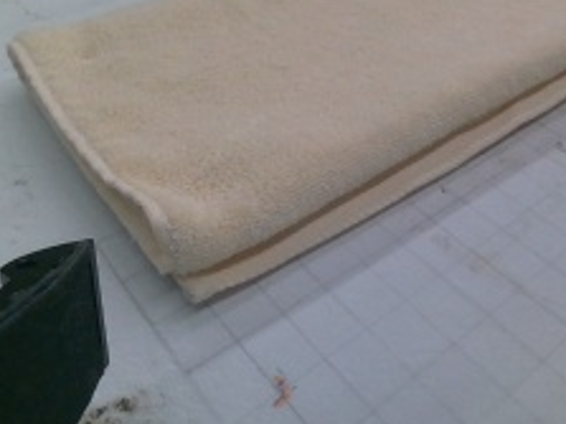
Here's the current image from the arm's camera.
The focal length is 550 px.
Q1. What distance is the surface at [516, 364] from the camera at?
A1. Approx. 7.2 inches

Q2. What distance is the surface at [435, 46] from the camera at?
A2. Approx. 11.1 inches

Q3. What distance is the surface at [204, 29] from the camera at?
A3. Approx. 11.6 inches

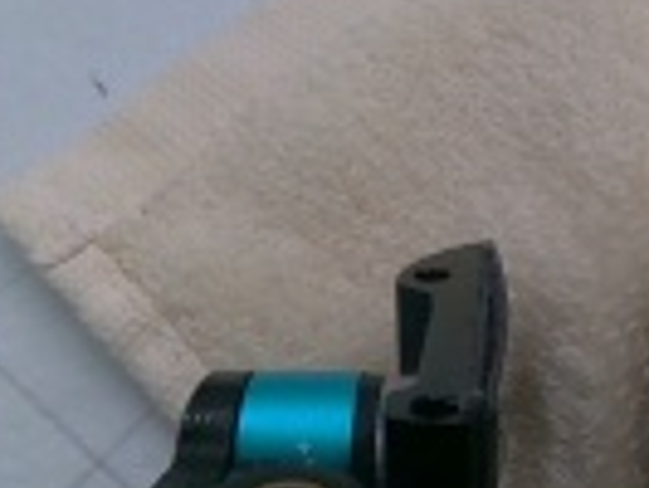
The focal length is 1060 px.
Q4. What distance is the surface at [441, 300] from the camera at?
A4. Approx. 3.4 inches

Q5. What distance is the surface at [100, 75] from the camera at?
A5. Approx. 5.5 inches

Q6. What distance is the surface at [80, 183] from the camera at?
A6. Approx. 5.2 inches

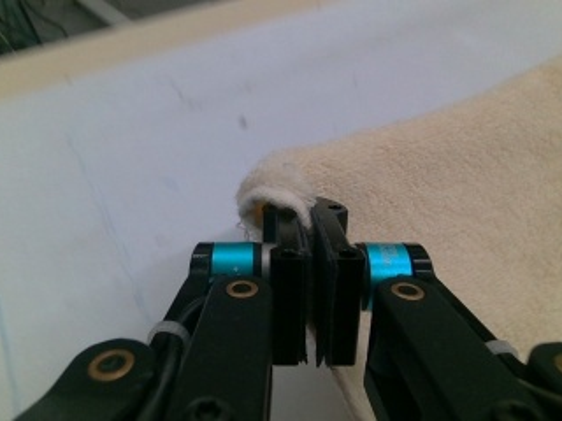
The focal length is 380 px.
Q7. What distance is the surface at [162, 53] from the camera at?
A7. Approx. 10.3 inches

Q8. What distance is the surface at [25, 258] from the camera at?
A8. Approx. 6.6 inches

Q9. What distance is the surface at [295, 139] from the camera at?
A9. Approx. 8.6 inches

